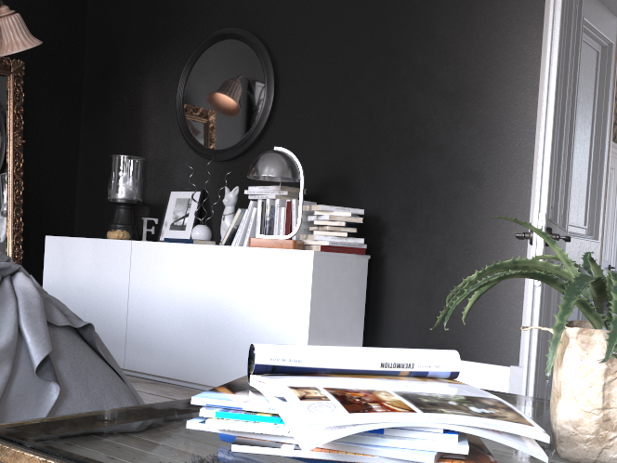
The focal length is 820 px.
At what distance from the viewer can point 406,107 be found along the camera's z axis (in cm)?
494

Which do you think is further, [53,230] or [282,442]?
[53,230]

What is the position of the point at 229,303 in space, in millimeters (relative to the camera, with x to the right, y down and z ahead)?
(-460, 422, 4804)

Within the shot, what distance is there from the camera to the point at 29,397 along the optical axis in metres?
3.07

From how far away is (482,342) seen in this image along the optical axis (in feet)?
14.9

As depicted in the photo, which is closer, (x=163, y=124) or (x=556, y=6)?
(x=556, y=6)

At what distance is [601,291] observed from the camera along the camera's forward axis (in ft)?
3.82

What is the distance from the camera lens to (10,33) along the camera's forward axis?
5.44 metres

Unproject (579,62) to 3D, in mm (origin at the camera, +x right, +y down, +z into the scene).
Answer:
(1407, -873, 4364)

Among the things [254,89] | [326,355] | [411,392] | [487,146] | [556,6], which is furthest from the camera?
[254,89]

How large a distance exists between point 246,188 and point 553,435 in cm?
457

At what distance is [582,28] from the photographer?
14.6 feet

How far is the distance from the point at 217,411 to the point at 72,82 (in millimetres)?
6135

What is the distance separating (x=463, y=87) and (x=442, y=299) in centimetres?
121

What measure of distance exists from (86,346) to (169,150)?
2.88 m

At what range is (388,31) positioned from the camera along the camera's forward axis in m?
5.06

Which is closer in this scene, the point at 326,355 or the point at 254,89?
the point at 326,355

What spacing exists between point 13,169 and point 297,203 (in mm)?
2454

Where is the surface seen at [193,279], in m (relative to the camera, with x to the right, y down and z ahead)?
(-0.70, 0.29, 4.99)

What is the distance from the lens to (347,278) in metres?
4.73

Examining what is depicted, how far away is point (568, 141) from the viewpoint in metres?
4.15

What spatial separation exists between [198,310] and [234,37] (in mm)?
1988

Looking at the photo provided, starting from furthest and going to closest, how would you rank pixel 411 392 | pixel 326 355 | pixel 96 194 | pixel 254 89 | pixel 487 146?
pixel 96 194, pixel 254 89, pixel 487 146, pixel 326 355, pixel 411 392
